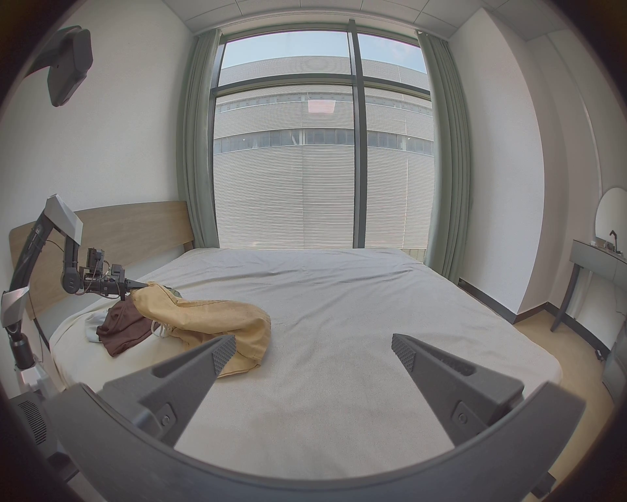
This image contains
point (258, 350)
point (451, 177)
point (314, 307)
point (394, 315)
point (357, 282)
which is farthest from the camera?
point (451, 177)

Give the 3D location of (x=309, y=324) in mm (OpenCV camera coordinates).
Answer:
(-10, 243, 536)

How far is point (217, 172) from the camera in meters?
1.45

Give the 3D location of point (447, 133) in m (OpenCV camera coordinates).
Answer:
(1.250, -1.088, 1.100)

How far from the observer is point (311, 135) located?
1379 mm

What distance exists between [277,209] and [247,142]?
0.73m

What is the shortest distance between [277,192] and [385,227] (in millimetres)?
1052

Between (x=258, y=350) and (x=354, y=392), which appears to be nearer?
(x=354, y=392)

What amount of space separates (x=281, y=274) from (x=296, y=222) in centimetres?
75.8

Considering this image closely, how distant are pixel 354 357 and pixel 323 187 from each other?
4.631 ft

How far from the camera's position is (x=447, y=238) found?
1.34 m

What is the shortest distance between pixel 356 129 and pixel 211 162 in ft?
4.65

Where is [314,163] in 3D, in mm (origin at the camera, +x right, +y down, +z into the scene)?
(16, -805, 1448)

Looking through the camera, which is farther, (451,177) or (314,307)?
(451,177)

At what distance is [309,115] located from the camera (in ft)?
4.36

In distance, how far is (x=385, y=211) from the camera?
1.45m

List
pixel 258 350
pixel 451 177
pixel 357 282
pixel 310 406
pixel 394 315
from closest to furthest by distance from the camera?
pixel 310 406, pixel 258 350, pixel 394 315, pixel 357 282, pixel 451 177

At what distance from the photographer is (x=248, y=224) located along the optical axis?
5.150 feet

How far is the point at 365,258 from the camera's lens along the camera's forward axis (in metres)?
1.21

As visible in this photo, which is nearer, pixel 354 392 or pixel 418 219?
pixel 354 392

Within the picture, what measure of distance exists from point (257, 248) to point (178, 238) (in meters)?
0.75

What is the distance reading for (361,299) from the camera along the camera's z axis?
67.9cm

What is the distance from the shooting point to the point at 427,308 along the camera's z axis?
0.57m
